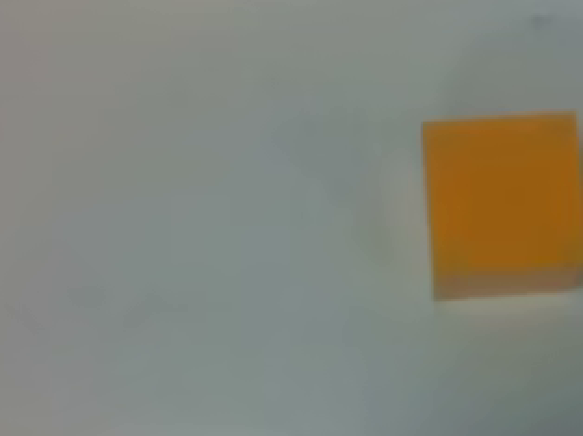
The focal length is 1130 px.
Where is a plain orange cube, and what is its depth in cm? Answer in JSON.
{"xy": [509, 232], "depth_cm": 29.0}
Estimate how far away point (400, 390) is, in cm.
32.3
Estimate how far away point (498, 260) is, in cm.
28.9
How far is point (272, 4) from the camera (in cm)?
34.1
